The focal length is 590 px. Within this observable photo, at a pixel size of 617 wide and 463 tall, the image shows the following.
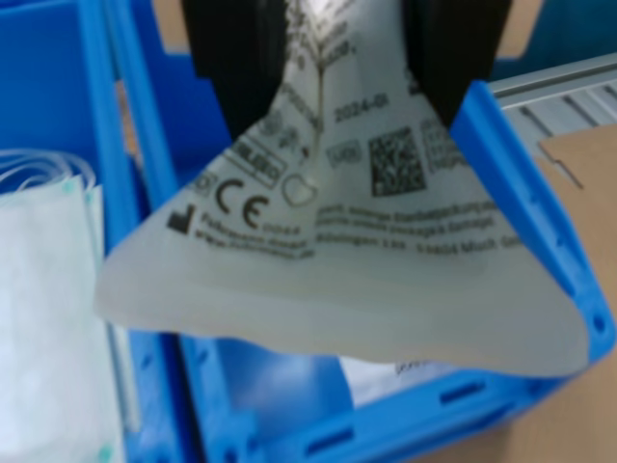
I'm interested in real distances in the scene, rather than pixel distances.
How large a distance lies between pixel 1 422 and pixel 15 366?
2.8cm

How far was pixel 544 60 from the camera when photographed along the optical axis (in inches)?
24.35

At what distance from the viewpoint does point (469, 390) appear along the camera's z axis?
0.25 meters

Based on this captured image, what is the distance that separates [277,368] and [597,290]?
0.16 meters

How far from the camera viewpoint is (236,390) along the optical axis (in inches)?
11.93

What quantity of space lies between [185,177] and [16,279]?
11.2cm

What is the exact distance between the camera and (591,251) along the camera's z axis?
37.4cm

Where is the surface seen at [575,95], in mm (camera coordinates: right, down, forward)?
(214, -109, 487)

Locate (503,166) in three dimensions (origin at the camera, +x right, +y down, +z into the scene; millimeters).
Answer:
(78, -26, 243)

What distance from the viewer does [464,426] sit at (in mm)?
267

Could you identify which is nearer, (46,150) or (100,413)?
(100,413)

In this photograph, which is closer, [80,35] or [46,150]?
[80,35]

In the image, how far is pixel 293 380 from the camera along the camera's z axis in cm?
30.7

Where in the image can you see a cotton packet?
[337, 241]

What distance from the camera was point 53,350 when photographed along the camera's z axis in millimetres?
295

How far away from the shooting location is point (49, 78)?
323 mm

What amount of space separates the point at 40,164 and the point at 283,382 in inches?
7.66
